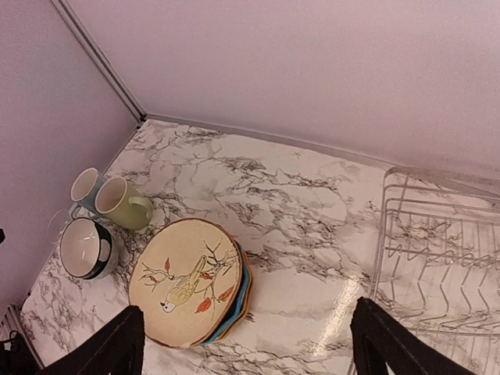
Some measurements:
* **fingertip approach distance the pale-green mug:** 325 mm
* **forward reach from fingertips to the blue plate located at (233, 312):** 154 mm
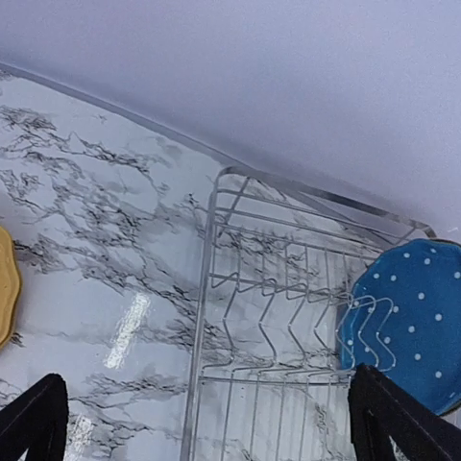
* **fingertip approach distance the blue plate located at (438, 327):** 140 mm
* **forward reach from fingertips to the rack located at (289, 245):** 309 mm
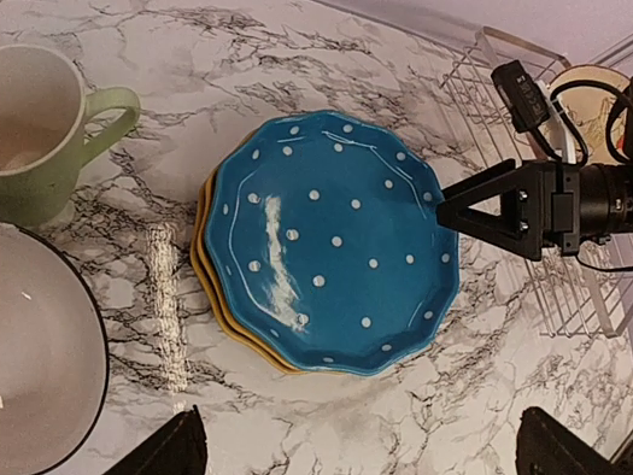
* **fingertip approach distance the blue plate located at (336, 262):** 190 mm
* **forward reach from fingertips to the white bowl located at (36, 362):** 75 mm
